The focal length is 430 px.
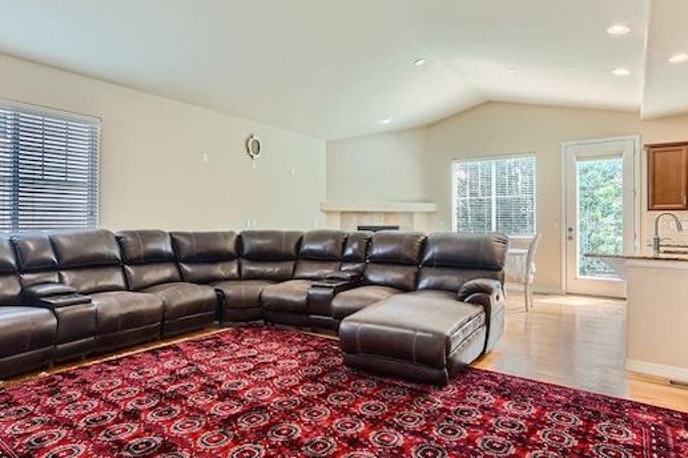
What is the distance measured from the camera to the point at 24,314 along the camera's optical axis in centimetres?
306

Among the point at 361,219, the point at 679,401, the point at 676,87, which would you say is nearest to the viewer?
the point at 679,401

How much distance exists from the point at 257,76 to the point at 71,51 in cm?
195

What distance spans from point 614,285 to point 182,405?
20.2 feet

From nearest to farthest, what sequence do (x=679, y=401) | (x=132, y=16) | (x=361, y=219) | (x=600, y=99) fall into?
(x=679, y=401) < (x=132, y=16) < (x=600, y=99) < (x=361, y=219)

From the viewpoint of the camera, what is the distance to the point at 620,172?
624cm

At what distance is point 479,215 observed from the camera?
762 cm

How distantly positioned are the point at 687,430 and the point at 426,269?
7.65 feet

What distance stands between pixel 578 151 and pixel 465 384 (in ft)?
16.6

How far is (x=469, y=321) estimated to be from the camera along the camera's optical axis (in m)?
3.14

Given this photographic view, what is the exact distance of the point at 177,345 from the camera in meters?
3.84

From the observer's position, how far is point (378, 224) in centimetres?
801

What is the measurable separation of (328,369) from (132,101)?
156 inches

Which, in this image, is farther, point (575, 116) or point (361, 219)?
point (361, 219)

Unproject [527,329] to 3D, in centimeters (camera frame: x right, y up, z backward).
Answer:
(192, -105, -455)

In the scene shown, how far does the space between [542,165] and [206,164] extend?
5.16m

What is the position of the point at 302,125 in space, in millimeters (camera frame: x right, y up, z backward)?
(-701, 1738, -7183)

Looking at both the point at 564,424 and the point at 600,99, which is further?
the point at 600,99

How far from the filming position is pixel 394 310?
126 inches

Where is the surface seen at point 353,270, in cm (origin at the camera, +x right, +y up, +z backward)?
(10, -46, -471)

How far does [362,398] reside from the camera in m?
2.68

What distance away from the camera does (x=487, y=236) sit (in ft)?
13.8
